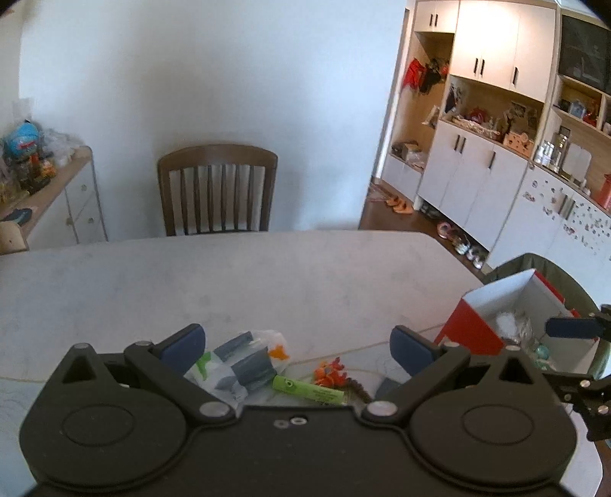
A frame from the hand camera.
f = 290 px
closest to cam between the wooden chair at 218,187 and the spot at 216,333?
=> It looks like the spot at 216,333 is nearer.
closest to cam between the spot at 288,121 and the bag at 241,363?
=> It looks like the bag at 241,363 is nearer.
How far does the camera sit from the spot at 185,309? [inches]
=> Close to 15.4 in.
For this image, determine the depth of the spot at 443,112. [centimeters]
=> Somewhere near 211.6 cm.
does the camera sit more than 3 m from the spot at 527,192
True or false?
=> false
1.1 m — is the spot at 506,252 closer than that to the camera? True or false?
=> false
